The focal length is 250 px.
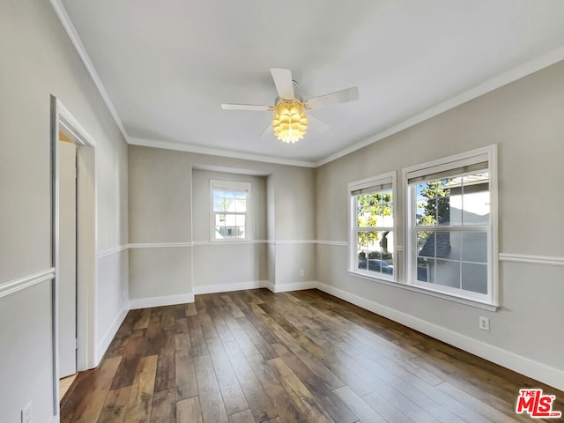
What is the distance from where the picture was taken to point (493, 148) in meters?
2.28

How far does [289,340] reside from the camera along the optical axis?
272 cm

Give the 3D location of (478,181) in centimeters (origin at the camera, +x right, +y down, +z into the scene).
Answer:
(194, -29, 248)

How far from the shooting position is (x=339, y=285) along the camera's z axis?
434 centimetres

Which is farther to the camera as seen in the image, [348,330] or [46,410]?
[348,330]

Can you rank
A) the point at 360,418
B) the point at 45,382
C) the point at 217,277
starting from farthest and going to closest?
the point at 217,277 → the point at 360,418 → the point at 45,382

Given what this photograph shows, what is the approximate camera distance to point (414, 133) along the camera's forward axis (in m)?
3.04

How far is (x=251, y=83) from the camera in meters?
2.28

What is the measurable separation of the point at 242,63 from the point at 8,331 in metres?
2.12

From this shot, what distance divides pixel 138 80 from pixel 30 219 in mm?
1599

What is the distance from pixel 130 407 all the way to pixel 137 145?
10.9 feet

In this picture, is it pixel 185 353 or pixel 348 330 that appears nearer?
pixel 185 353

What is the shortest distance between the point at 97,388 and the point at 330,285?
3506 millimetres

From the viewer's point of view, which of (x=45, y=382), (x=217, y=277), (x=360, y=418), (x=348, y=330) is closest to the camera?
(x=45, y=382)

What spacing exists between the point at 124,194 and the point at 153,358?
7.21 feet

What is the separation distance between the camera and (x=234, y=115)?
9.72 ft

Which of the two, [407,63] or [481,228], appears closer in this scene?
[407,63]

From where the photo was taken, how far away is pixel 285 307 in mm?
3795

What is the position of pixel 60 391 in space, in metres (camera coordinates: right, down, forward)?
(-1.68, 1.37, 1.91)

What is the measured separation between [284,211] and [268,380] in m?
3.13

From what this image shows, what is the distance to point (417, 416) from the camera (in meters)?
1.63

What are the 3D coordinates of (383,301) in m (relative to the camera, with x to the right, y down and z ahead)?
(1.38, 1.22, 3.42)

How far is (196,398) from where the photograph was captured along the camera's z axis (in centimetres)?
181
